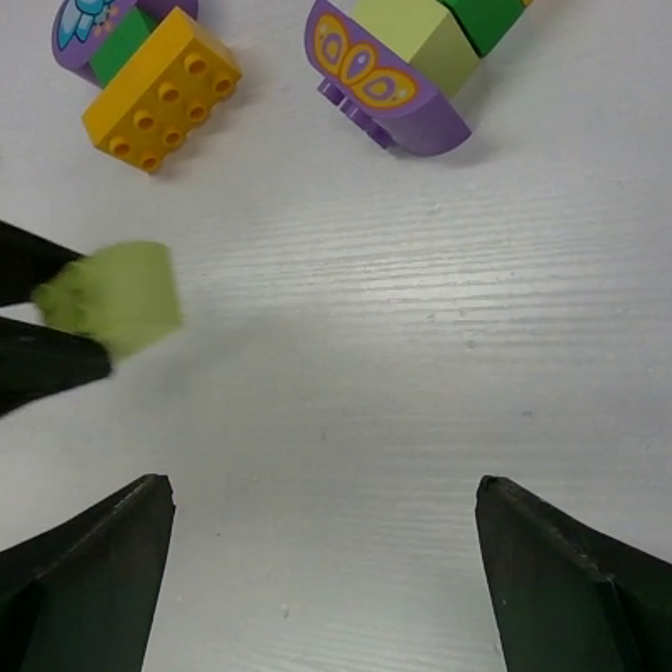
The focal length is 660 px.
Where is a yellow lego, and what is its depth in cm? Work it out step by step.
Pixel: (184, 70)
Opposite edges: (110, 154), (214, 37)
Size in pixels = √((214 − 110)² + (154 − 37)²) = 157 px
True size ≈ 6.5 cm
Distance from the camera = focal length × true size / size in pixels = 660 × 6.5 / 157 = 27.3 cm
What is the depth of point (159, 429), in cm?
28.6
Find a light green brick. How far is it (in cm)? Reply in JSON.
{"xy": [421, 32], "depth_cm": 19.9}
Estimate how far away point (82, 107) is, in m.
0.33
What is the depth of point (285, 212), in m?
0.26
